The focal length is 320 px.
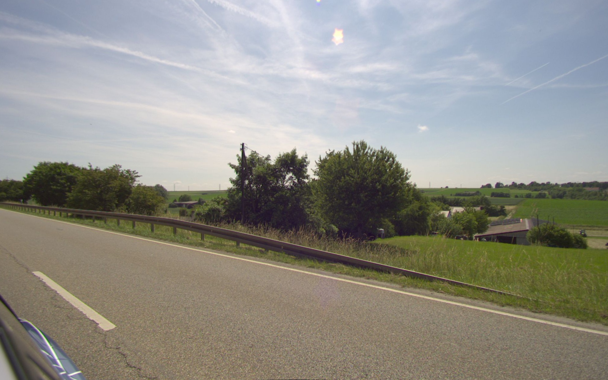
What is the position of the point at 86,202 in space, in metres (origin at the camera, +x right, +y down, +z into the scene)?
(-16.05, 1.01, 23.86)

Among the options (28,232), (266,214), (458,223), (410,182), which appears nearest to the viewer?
(28,232)

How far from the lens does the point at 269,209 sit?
32.1m

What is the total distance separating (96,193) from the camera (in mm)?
23603

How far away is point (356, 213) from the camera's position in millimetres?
25072

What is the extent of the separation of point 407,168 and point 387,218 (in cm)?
431

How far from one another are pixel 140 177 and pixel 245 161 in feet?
35.9

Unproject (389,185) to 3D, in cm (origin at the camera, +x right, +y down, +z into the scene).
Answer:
(654, -26, 2285)

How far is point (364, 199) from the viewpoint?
76.2 feet

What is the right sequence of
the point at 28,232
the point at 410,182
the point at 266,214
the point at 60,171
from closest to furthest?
the point at 28,232 → the point at 410,182 → the point at 266,214 → the point at 60,171

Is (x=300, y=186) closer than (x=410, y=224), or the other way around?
(x=300, y=186)

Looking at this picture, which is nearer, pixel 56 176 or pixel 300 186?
pixel 300 186

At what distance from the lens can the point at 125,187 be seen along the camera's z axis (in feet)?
81.8

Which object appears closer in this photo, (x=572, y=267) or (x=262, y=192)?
(x=572, y=267)

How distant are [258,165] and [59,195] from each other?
4620 centimetres

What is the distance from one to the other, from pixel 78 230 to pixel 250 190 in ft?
64.9

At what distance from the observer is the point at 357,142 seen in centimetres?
2592

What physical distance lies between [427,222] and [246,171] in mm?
50659

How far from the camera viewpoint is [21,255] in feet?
26.1

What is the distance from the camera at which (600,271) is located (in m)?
15.9

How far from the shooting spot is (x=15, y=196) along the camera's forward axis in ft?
238

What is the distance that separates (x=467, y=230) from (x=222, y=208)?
62509mm

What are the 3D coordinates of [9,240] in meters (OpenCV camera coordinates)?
(-9.97, 1.72, 10.88)
